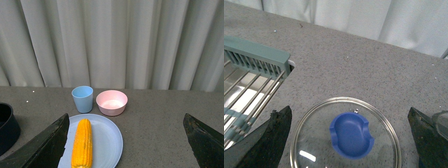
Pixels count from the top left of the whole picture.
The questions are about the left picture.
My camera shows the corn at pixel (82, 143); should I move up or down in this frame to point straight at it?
down

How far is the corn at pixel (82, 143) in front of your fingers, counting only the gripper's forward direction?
155 millimeters

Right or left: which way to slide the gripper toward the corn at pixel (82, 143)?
left

